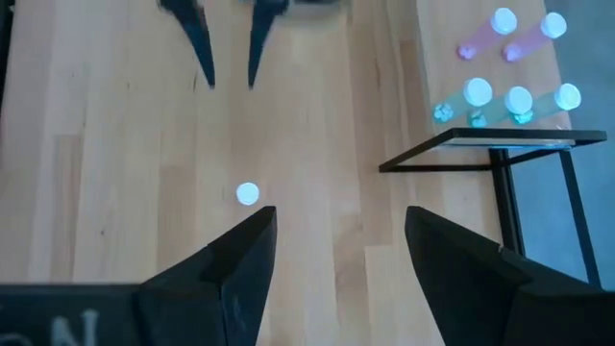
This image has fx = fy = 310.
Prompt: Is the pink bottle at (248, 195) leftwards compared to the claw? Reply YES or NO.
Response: YES

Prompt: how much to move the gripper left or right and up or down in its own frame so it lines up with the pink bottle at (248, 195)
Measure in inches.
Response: It's 3.2 in left and 4.2 in down.

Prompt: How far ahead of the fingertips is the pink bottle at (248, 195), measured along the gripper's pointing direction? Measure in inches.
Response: Around 9.7 in to go.

